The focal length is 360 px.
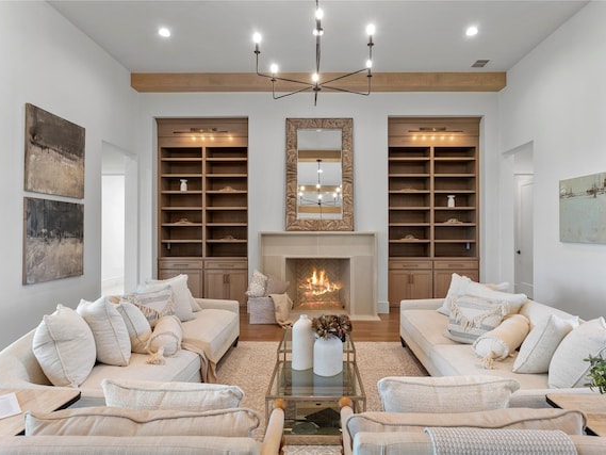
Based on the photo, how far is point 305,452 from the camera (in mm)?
2038

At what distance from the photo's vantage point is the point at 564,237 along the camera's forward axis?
3782 mm

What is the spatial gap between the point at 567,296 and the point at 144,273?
574 centimetres

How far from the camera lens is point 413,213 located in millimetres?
6032

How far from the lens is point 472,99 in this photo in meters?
5.42

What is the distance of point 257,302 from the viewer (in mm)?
4934

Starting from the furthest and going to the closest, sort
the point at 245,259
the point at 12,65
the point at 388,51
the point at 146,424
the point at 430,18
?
the point at 245,259
the point at 388,51
the point at 430,18
the point at 12,65
the point at 146,424

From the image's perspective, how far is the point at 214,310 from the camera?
3.69m

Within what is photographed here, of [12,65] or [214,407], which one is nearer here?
[214,407]

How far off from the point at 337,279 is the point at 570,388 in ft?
13.8

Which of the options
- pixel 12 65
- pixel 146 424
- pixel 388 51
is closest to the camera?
pixel 146 424

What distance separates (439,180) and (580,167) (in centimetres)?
256

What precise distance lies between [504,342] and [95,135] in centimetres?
488

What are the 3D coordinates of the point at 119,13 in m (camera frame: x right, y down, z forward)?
(-1.93, -2.27, 3.84)

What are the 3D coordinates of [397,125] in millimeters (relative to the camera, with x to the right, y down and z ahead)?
(1541, -1655, 5703)

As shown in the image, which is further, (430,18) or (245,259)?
(245,259)

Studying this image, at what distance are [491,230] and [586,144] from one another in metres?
2.17

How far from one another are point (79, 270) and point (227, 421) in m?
3.82

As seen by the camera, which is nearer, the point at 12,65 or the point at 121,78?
the point at 12,65

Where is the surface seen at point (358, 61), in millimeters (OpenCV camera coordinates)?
(758, -2255, 4803)

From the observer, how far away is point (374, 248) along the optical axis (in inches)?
212

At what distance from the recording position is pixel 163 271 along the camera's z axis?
5.80 m

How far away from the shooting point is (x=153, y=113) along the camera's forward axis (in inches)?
223
